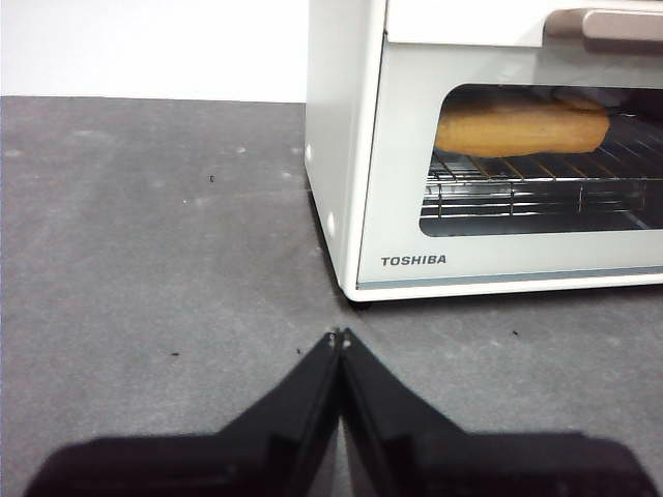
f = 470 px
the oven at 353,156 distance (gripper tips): 139 millimetres
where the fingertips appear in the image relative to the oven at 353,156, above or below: below
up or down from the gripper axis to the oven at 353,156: up
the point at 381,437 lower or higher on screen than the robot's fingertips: lower
